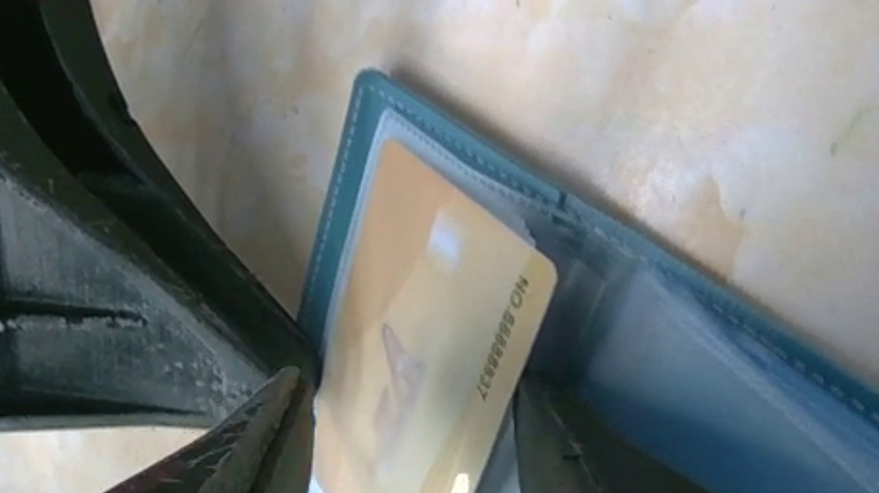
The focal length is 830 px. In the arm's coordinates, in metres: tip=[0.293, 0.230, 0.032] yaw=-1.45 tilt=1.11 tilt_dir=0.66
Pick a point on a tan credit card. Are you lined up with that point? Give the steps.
Tan credit card: at (448, 288)
Where the gripper would land if it went straight down: (456, 380)
Offset right in the image ≈ -0.001 m
Offset up in the image ≈ 0.017 m
Image right, in the arm's axes = (cos(yaw), sin(yaw)) = (cos(-1.45), sin(-1.45)) = (0.121, -0.993)
Image up, in the arm's axes = (-sin(yaw), cos(yaw)) = (0.993, 0.121)
Move = offset right * image right + offset up * image up = -0.001 * (0.121, -0.993) + 0.017 * (0.993, 0.121) = (0.017, 0.003) m
Target = tip + move = (0.293, 0.230) + (0.017, 0.003) = (0.310, 0.233) m
Length of the move = sqrt(0.017^2 + 0.003^2) = 0.017 m
Lined up (within 0.02 m)? 0.017 < 0.02, so yes
